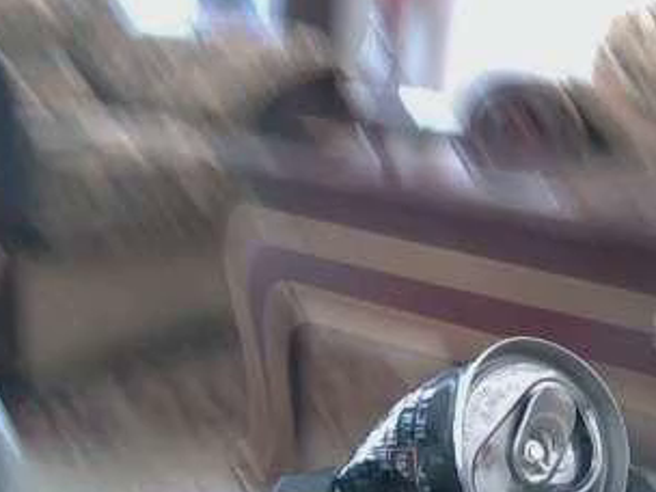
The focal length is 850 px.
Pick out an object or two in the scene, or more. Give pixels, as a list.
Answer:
- crushed dark can (486, 460)

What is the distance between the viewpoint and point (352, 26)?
9.329ft

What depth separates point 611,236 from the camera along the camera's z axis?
27.12 inches

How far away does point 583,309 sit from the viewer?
72.0cm

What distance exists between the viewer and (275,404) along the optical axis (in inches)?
42.62

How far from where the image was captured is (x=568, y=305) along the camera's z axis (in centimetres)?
72.9
